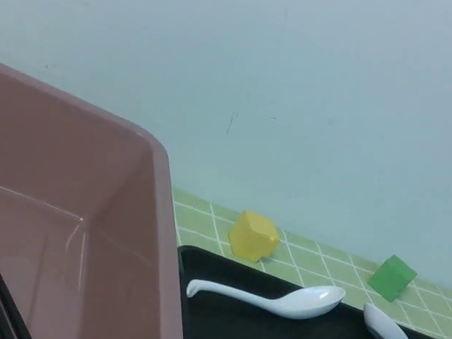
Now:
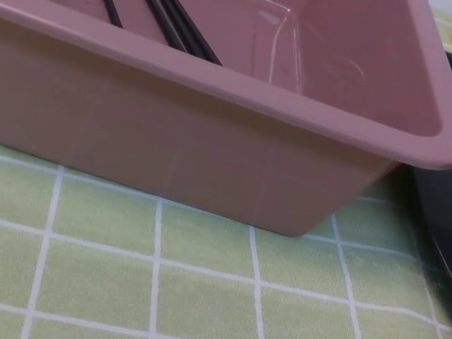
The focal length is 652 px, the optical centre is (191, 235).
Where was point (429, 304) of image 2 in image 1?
out of view
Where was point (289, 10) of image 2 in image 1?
[82, 219]
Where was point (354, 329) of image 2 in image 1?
out of view
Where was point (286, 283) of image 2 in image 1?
out of view
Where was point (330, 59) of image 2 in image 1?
[104, 280]
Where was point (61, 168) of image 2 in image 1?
out of view
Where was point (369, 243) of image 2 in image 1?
out of view
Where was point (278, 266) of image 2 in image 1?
out of view
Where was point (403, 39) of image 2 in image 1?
[150, 286]
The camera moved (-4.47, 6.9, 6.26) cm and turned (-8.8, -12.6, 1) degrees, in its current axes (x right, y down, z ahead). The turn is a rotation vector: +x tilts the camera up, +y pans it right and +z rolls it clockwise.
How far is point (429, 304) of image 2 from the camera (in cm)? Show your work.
In image 1: out of view, so can't triangulate
Depth ≈ 32.6 cm
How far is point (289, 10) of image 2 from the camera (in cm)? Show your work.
In image 1: (82, 219)
Lens distortion: small
Corrected for the turn = (82, 219) rotated by (8.8, 12.6, -1) degrees = (225, 119)
Disparity in y = 119 - 10 = 109 px
Pixels from centre = 119 - 235 = -116 px
Depth = (focal length · move down - pixels from centre · move ahead) / disparity = (652 · 6.9 - (-116) · 6.26) / 109 = (4498.8 - (-726.16)) / 109 = 5224.96 / 109 = 47.9 cm
